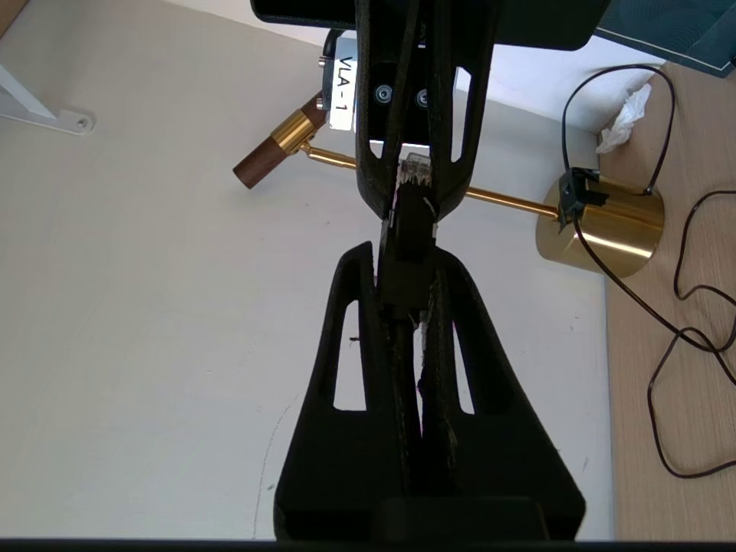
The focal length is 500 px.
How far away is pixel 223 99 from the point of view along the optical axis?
69.9cm

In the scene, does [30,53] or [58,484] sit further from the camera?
[30,53]

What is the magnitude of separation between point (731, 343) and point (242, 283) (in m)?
0.506

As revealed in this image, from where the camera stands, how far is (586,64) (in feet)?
2.296

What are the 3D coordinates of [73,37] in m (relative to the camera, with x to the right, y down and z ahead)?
(-0.417, -0.336, 0.688)

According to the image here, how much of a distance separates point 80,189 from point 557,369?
0.624 metres

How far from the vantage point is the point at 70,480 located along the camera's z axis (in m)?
0.465

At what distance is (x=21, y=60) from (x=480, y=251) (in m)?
0.666

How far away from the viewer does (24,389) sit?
0.492m

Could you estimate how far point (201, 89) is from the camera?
0.699 meters

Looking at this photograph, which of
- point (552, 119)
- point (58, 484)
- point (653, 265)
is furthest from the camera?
point (552, 119)

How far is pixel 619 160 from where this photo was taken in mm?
729

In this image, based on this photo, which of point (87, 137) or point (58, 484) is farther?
point (87, 137)

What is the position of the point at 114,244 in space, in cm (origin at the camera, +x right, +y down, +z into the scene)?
(-30.1, -3.8, 57.7)

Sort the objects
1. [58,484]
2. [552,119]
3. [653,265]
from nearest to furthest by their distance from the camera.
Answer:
[58,484]
[653,265]
[552,119]

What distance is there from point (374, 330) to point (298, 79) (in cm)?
71.5

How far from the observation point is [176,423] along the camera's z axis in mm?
507

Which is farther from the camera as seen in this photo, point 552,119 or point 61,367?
point 552,119

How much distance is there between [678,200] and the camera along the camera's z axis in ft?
1.938

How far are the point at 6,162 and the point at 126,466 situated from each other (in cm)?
39.9

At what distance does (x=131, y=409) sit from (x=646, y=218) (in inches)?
24.34

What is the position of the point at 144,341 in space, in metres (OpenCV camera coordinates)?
(-0.247, 0.072, 0.536)

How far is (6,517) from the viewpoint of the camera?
1.451 feet
